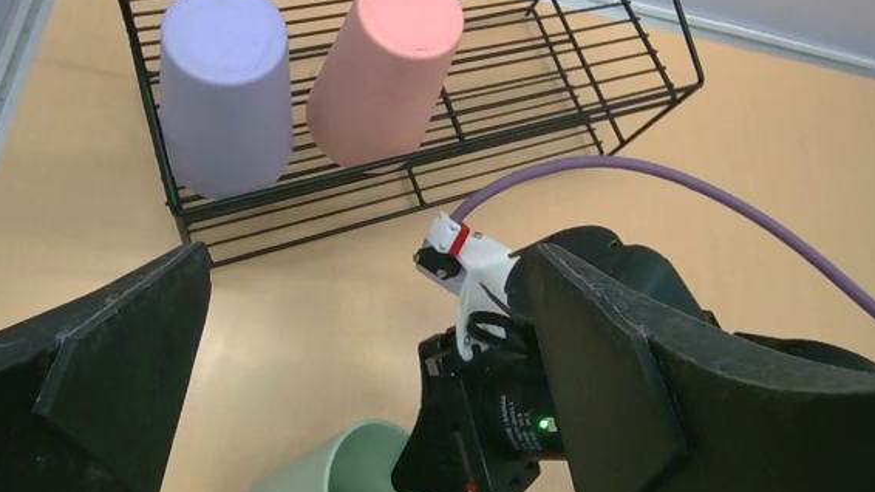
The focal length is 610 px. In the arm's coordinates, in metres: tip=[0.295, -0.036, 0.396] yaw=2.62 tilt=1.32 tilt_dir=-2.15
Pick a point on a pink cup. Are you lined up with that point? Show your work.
Pink cup: at (379, 82)
Where the gripper would land, going straight down: (278, 397)
Error right in the image ≈ 0.030 m
Error up in the image ≈ 0.143 m
Image right, in the arm's axes = (cos(yaw), sin(yaw)) = (cos(2.62), sin(2.62)) = (-0.867, 0.498)
Image up, in the arm's axes = (-sin(yaw), cos(yaw)) = (-0.498, -0.867)
Move = error right * image right + error up * image up = 0.030 * (-0.867, 0.498) + 0.143 * (-0.498, -0.867) = (-0.097, -0.109) m
New position = tip + move = (0.295, -0.036) + (-0.097, -0.109) = (0.198, -0.145) m
Length of the move = sqrt((-0.097)^2 + (-0.109)^2) = 0.146 m
Lined up (within 0.02 m)? 0.146 >= 0.02, so no
